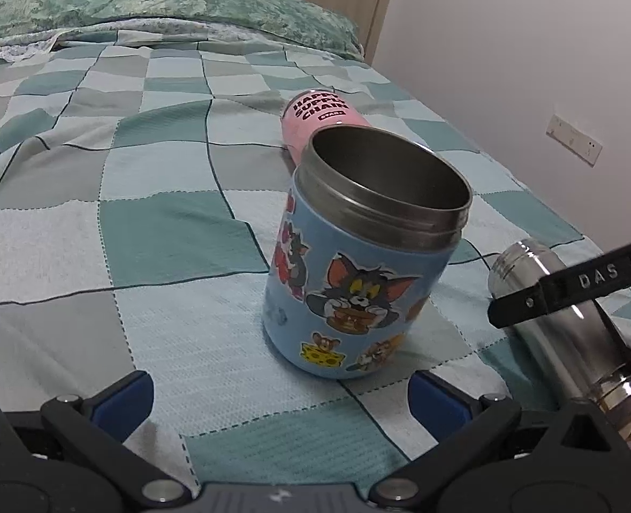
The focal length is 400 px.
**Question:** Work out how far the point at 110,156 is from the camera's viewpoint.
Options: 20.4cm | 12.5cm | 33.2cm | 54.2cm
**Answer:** 33.2cm

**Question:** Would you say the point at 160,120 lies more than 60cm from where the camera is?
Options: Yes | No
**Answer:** No

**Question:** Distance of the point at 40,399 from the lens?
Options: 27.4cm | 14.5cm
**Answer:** 14.5cm

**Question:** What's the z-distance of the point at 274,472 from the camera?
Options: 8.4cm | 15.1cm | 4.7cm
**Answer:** 15.1cm

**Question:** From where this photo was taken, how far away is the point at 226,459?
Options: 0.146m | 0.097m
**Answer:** 0.146m

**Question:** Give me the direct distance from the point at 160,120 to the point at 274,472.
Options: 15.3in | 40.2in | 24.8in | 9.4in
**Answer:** 15.3in

